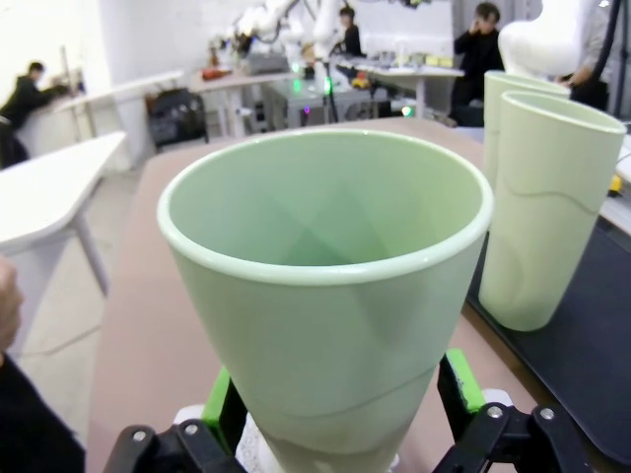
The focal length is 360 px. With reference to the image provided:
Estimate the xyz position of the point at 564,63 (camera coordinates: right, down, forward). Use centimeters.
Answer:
(47.6, -34.2, 50.5)

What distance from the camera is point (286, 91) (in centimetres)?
207.1

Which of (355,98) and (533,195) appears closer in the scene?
(533,195)

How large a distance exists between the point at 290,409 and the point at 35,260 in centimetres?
255.1

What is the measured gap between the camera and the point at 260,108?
331.9 cm

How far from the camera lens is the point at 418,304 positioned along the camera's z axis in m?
0.065

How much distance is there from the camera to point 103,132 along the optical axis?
2954 millimetres

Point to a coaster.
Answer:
(245, 448)

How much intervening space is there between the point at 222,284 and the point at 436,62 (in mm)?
2231

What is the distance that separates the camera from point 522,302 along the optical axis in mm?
219

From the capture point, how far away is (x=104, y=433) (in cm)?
18.2

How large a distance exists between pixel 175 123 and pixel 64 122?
1428mm

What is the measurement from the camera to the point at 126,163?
10.293ft

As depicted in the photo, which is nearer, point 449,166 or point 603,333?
point 449,166

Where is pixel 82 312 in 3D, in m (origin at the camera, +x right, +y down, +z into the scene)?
(-1.144, 0.345, 1.489)

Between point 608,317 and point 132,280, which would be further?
point 132,280

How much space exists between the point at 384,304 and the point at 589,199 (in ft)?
0.584

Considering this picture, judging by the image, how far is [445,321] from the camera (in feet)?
0.249
